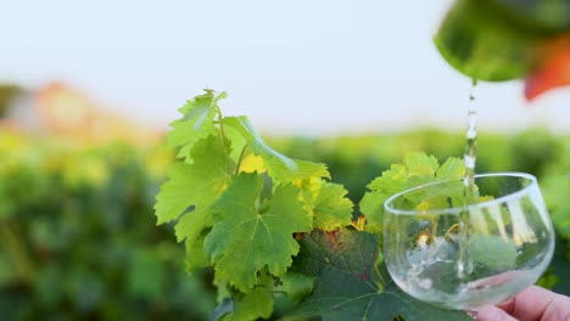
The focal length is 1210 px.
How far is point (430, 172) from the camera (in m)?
0.75
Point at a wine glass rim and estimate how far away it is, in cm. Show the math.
Location: (460, 208)
Edges: (384, 208), (537, 182)
Size in pixels = sqrt((537 - 384)**2 + (208 - 182)**2) = 155 px
Physical size ~ 8.4 cm
Depth = focal length * physical size / size in pixels = 1210 * 8.4 / 155 = 65.6 cm
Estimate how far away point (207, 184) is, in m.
0.74
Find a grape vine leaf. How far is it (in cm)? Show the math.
Location: (194, 192)
Edges: (188, 266), (212, 136)
Size in pixels = sqrt((212 - 188)**2 + (266 - 136)**2) = 132 px
Physical size ~ 8.1 cm
Depth = focal length * physical size / size in pixels = 1210 * 8.1 / 132 = 74.2 cm
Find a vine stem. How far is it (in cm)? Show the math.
Location: (223, 136)
Edges: (218, 107), (228, 165)
Size in pixels = sqrt((228 - 218)**2 + (165 - 107)**2) = 59 px
Physical size ~ 3.6 cm
Depth = focal length * physical size / size in pixels = 1210 * 3.6 / 59 = 73.8 cm
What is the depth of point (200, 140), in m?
0.74
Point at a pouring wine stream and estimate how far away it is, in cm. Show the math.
Location: (469, 186)
Edges: (462, 276), (474, 79)
Size in pixels = sqrt((474 - 462)**2 + (276 - 79)**2) = 197 px
Physical size ~ 10.8 cm
Depth = focal length * physical size / size in pixels = 1210 * 10.8 / 197 = 66.3 cm
